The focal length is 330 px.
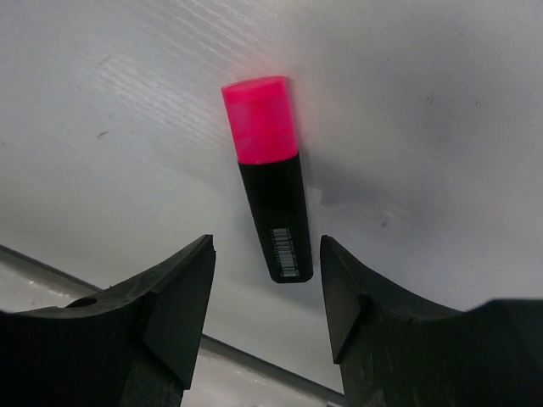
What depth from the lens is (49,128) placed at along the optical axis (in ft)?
0.534

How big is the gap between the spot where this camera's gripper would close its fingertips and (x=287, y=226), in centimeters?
1.5

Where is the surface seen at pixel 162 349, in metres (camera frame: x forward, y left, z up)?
(0.086, 0.030, -0.039)

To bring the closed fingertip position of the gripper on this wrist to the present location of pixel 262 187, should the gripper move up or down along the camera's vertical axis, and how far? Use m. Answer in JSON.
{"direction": "up", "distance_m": 0.025}

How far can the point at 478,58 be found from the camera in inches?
4.94

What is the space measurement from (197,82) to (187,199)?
0.060 m

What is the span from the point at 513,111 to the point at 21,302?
304 millimetres

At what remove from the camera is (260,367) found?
235mm

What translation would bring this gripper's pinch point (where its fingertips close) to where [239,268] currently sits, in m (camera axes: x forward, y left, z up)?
(0.042, 0.017, -0.020)

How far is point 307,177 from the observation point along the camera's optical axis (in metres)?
0.158

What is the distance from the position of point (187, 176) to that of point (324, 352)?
14.5cm

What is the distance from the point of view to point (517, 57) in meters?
0.123

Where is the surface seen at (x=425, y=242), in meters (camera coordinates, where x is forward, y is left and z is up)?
(0.168, -0.074, -0.021)

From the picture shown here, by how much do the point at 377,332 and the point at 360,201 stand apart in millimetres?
103

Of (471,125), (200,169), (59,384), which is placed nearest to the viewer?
(59,384)

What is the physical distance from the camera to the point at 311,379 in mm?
235

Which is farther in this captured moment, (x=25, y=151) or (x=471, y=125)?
(x=25, y=151)

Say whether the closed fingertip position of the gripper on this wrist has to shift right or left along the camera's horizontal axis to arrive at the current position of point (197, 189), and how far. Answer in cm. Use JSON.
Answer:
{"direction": "left", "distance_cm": 3.6}

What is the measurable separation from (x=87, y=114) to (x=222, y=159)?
6.7 centimetres

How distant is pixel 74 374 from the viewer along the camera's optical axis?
55 millimetres

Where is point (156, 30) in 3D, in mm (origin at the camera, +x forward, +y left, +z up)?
(135, 50, 70)

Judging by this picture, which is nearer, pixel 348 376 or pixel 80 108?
pixel 348 376

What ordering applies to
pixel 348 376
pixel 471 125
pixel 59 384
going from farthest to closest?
pixel 471 125
pixel 348 376
pixel 59 384

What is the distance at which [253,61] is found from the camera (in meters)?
0.136

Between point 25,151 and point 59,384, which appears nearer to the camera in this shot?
point 59,384

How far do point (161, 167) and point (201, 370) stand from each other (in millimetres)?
156

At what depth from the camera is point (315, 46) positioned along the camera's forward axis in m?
0.130
